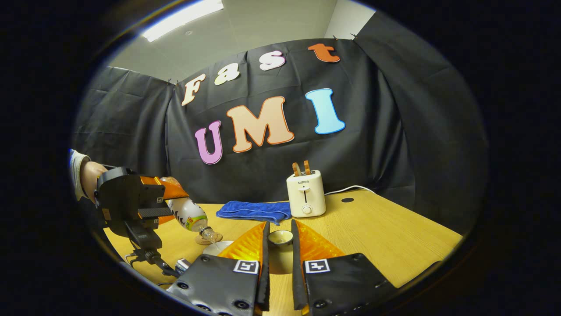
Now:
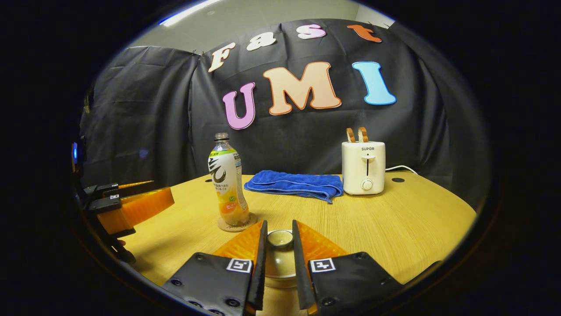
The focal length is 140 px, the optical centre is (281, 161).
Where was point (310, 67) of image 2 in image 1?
[266, 104]
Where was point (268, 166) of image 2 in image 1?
[236, 196]
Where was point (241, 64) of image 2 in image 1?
[209, 100]
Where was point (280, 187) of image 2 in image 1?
[241, 214]
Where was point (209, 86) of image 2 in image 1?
[183, 121]
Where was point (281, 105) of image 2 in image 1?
[242, 143]
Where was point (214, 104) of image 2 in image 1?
[188, 139]
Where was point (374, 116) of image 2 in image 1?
[324, 144]
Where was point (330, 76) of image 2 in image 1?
[284, 111]
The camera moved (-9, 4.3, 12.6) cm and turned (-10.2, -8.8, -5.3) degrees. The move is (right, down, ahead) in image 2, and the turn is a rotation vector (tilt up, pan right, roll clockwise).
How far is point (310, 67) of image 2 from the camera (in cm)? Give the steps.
Same point in image 1: (266, 104)
Lens distortion: too large to triangulate
Depth by eye ≈ 62.0 cm
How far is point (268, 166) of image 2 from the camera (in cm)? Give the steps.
Same point in image 1: (236, 196)
Lens distortion: too large to triangulate
Depth by eye ≈ 80.6 cm
